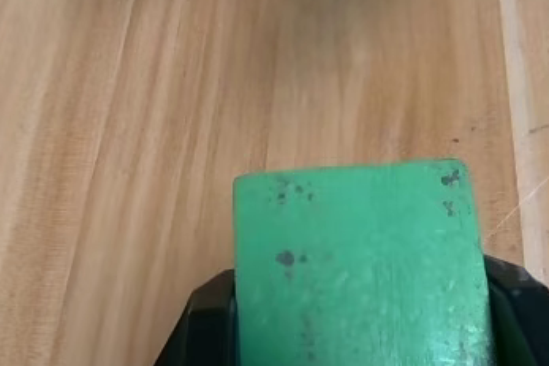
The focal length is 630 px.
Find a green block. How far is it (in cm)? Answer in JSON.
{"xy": [366, 284], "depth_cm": 10.0}
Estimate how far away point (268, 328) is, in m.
0.10
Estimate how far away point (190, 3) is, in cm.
23.5
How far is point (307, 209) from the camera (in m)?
0.10
